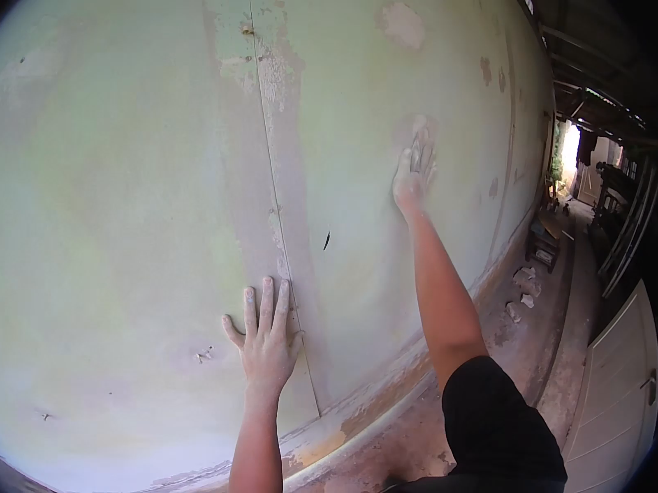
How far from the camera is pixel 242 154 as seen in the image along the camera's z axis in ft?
0.892

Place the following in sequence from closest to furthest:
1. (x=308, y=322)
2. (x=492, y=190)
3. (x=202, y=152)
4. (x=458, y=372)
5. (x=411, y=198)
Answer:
(x=202, y=152)
(x=458, y=372)
(x=411, y=198)
(x=308, y=322)
(x=492, y=190)

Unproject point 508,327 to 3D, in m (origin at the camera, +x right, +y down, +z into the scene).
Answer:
(1.593, 0.691, 1.724)

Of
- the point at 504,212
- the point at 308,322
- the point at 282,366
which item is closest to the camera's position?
the point at 282,366

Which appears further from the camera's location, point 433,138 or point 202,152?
point 433,138

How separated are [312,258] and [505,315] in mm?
2304

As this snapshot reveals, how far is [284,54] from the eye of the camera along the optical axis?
0.246 meters

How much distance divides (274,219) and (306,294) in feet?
0.512

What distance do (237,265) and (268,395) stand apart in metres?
0.204

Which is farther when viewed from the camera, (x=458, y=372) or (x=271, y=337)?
(x=271, y=337)

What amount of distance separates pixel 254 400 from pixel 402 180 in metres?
0.437

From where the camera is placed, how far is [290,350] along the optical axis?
0.389m

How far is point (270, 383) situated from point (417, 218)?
0.359m

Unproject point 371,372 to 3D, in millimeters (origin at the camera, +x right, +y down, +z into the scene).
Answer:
(144, 414, 753)

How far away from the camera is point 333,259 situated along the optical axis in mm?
436

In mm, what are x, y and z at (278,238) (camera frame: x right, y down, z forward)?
(-71, -12, 351)

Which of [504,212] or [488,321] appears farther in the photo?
[488,321]

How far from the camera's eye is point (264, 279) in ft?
1.177

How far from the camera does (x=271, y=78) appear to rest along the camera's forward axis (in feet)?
0.828

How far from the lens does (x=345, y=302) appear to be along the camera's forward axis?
1.664 feet

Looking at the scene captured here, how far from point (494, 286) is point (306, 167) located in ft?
8.469

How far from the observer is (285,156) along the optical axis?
0.309 metres

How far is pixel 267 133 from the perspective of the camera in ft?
0.919
